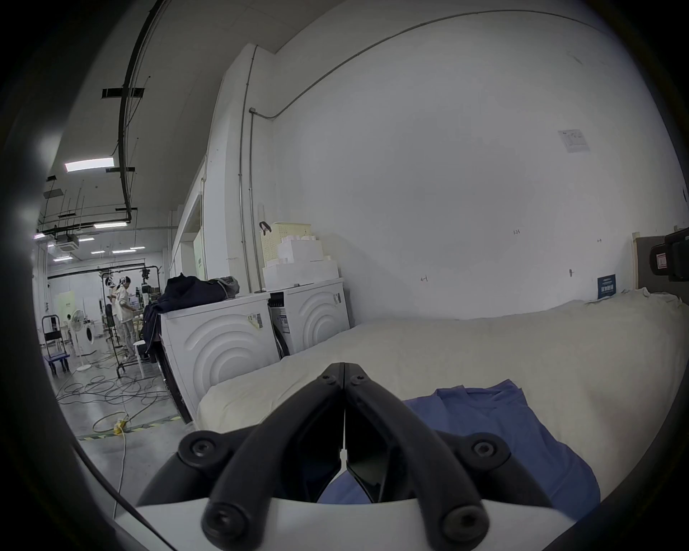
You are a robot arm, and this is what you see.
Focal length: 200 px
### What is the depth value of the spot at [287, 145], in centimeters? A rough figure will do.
201

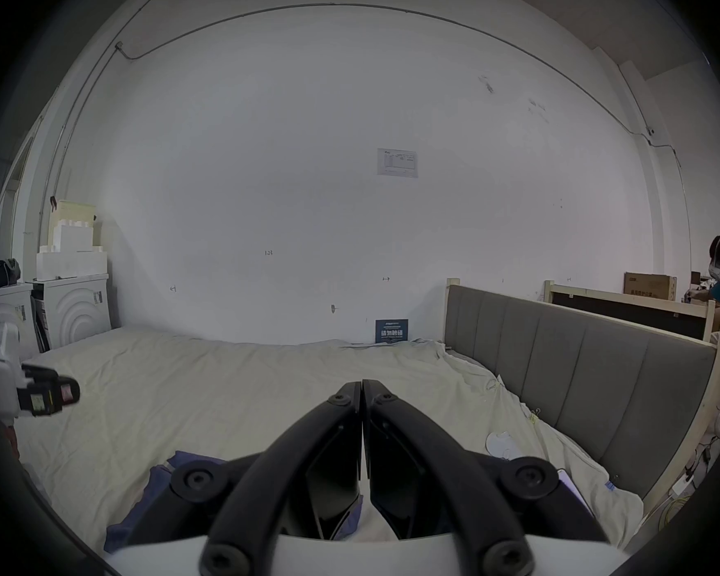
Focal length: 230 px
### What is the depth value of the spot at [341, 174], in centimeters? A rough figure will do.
112

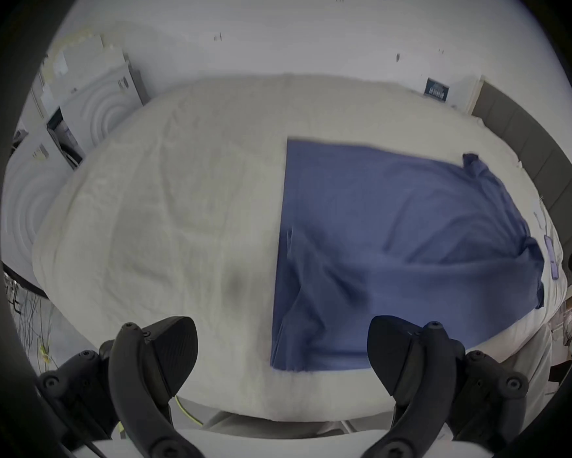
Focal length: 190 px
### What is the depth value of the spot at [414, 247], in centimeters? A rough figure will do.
21

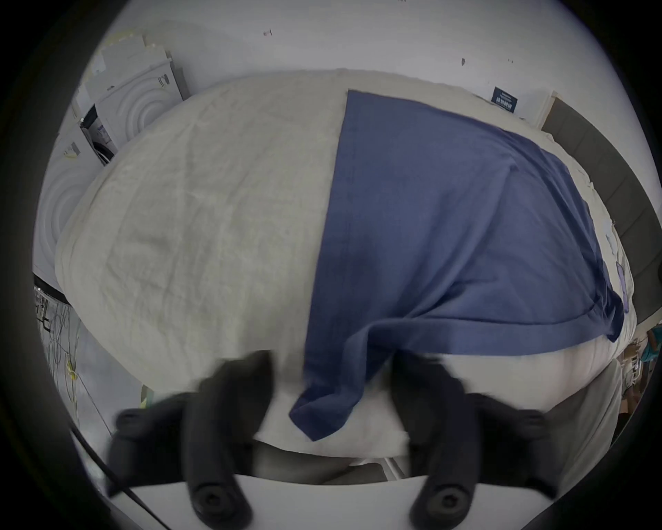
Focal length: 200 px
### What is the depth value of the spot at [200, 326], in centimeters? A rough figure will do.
12

